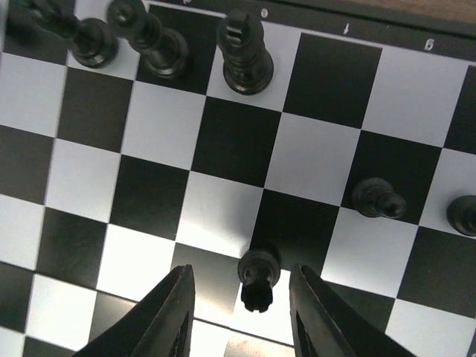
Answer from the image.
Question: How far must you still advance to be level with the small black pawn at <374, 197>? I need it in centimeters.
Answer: Roughly 2.1 cm ahead of the tips.

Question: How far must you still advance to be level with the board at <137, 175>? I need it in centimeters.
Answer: Roughly 4.2 cm ahead of the tips.

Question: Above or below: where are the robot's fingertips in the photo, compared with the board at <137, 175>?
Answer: In the photo, the robot's fingertips are below the board at <137, 175>.

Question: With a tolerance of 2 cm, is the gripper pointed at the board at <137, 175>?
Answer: No.

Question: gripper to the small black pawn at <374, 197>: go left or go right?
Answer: Confirmed: right.

